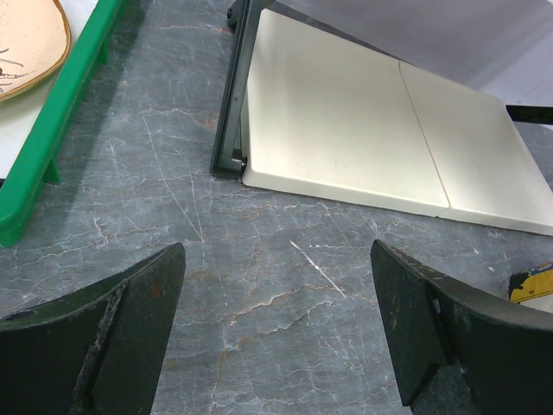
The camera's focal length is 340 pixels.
the depth at the point at (191, 327)? [cm] A rough figure will do. Leave out the unit. 23
I need to know: is the point at (486, 89) nearer the camera than the point at (200, 124) is? Nope.
Check whether the point at (470, 136) lies at a greater depth than the point at (124, 264). Yep.
